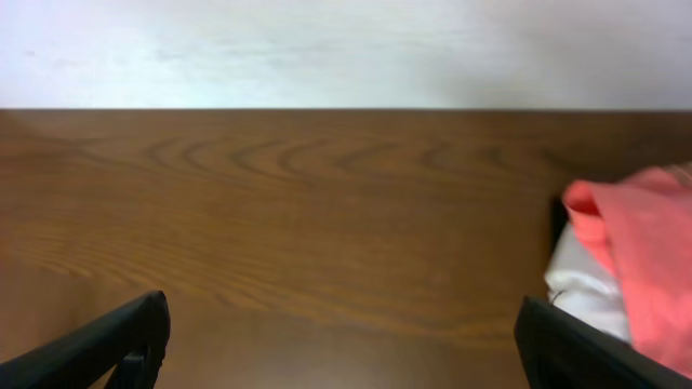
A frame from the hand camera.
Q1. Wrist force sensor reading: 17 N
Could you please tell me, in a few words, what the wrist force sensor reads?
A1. It reads 17 N.

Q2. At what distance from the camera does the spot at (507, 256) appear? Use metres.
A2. 0.463

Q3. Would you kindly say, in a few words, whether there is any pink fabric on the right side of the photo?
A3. Yes, there is pink fabric.

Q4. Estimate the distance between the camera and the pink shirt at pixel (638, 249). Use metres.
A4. 0.293

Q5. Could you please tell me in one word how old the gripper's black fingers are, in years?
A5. Unknown

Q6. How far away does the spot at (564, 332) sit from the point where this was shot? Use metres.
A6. 0.076

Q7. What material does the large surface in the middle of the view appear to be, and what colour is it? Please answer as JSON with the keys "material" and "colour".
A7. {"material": "wood", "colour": "brown"}

